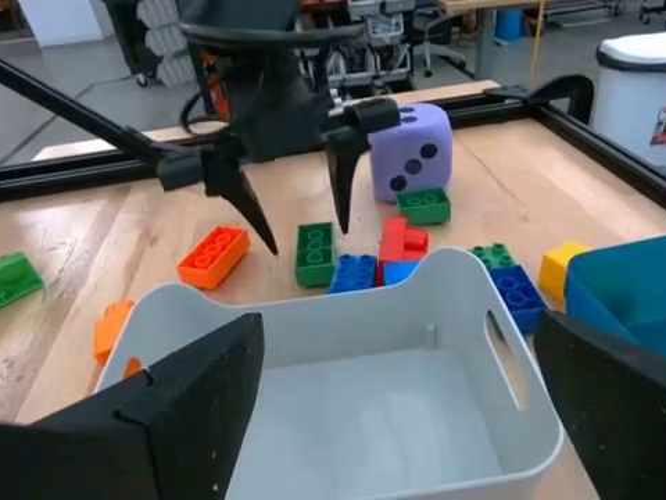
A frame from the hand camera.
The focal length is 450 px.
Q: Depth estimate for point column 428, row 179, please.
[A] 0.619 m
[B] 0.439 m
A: [B]
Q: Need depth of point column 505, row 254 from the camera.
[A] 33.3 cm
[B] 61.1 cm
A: [A]
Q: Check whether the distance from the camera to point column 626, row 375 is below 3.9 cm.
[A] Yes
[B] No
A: [B]
